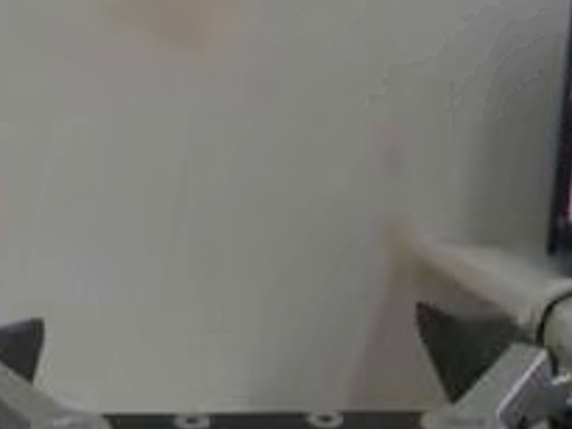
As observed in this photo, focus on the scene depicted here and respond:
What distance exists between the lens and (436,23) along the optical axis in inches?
31.43

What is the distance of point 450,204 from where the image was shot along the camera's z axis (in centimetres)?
83.5

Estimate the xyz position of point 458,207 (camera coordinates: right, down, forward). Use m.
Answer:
(0.151, -0.009, 0.837)

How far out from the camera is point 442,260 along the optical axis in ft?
2.522

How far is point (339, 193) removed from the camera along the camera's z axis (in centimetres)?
79.6

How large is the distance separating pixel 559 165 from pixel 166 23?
1.085ft

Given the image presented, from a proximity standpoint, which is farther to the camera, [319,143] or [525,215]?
[525,215]

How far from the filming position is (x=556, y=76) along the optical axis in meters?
0.850

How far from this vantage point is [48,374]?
2.426ft

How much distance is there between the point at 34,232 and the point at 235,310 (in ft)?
0.595

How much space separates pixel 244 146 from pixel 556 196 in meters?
0.250

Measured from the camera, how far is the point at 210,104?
74.4cm

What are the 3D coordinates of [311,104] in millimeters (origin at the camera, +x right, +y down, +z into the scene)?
(19, -94, 773)

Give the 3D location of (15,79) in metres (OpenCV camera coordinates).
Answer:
(-0.209, -0.104, 0.687)

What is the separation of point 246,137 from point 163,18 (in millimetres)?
121

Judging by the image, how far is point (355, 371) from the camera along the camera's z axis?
32.81 inches

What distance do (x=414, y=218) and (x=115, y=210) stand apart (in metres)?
0.264

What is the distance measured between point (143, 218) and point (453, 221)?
279 mm

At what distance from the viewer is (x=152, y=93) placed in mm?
726
